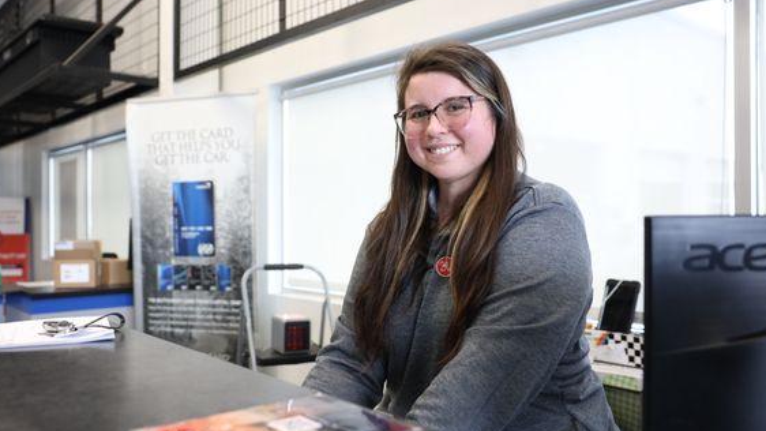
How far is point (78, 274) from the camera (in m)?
3.867
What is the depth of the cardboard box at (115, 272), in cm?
400.4
